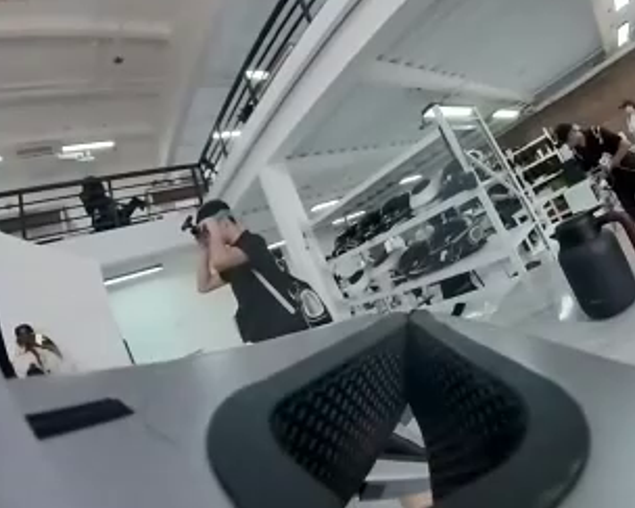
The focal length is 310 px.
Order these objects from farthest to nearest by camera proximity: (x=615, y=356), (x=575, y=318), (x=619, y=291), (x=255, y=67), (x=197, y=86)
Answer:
(x=197, y=86) → (x=255, y=67) → (x=575, y=318) → (x=619, y=291) → (x=615, y=356)

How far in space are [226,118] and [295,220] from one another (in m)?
2.65

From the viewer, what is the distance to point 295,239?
3.28 m

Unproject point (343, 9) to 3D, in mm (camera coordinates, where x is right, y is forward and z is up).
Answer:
(85, 1710, 1596)

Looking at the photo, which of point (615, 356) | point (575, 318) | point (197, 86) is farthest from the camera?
point (197, 86)

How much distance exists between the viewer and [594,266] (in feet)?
1.53

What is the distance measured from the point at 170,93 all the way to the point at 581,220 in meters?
7.03

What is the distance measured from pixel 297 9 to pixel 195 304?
504.9 centimetres

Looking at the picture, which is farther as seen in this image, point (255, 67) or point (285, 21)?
point (255, 67)

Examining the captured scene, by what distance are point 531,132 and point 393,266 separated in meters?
4.65

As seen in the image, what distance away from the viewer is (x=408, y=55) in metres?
2.45

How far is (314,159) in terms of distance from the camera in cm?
422.3

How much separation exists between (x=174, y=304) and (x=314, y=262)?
3.64 m

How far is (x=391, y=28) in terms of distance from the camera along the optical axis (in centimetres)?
164.3

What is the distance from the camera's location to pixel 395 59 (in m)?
2.48

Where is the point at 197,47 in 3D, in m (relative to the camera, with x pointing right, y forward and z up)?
(-2.073, 4.341, 3.030)

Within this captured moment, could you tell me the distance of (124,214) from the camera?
16.867 ft

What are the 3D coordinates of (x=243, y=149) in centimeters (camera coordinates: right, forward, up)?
(-84.0, 340.5, 108.7)

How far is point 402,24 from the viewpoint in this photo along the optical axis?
5.324ft

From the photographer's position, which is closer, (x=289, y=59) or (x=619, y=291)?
(x=619, y=291)

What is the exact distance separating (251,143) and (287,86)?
0.94 m

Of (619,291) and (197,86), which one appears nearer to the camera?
(619,291)

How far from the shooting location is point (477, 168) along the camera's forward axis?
1745 mm
